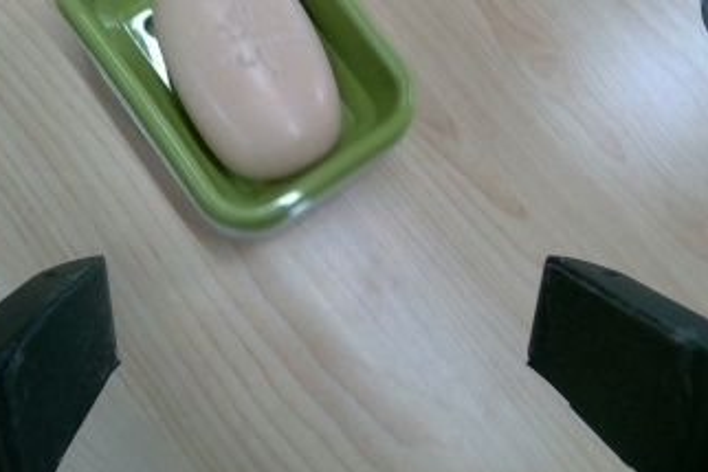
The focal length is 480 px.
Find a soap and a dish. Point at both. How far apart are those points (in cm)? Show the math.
Soap: at (249, 77), depth ≈ 17.0 cm
Dish: at (381, 93), depth ≈ 18.6 cm
Offset in the image plane ≈ 5.0 cm
Depth offset = 18.6 - 17.0 = 1.6 cm
Straight-line distance = sqrt(offset in the image plane^2 + depth offset^2) = sqrt(5.0^2 + 1.6^2) = 5.2 cm
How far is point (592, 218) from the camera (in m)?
0.216
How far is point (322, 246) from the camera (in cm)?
20.3
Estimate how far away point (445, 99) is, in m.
0.217
